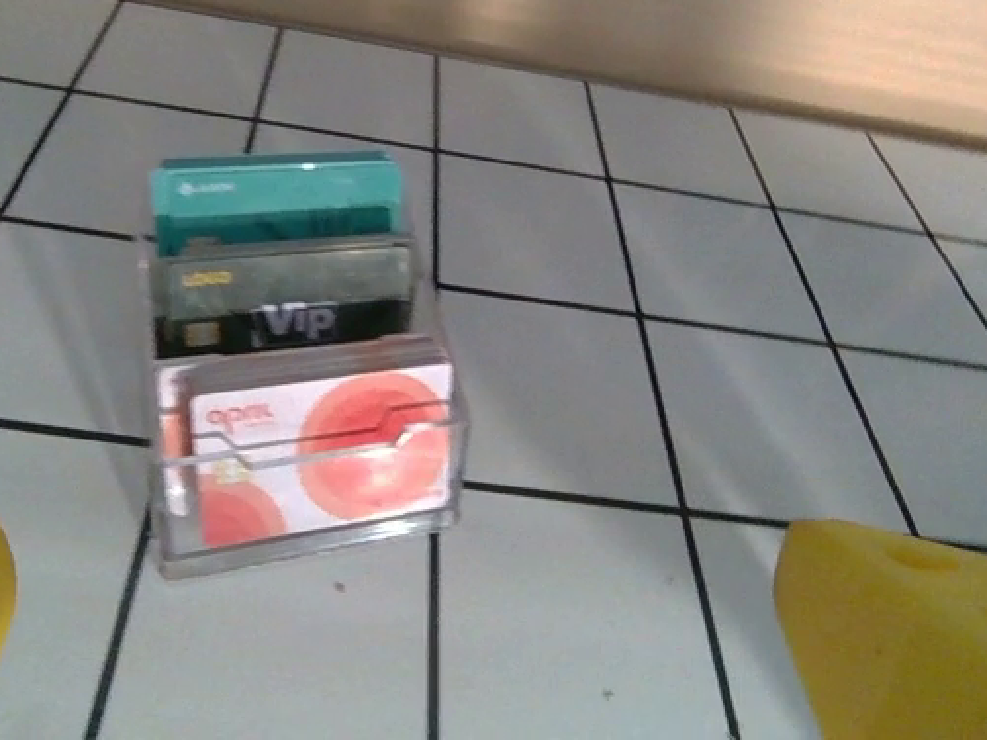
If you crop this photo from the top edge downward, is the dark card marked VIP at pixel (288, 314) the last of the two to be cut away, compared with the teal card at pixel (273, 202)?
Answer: Yes
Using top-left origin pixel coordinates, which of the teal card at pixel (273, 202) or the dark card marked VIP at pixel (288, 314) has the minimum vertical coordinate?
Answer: The teal card
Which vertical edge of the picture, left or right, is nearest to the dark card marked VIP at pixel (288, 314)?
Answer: Left
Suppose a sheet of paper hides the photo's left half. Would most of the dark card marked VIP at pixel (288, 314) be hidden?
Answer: Yes
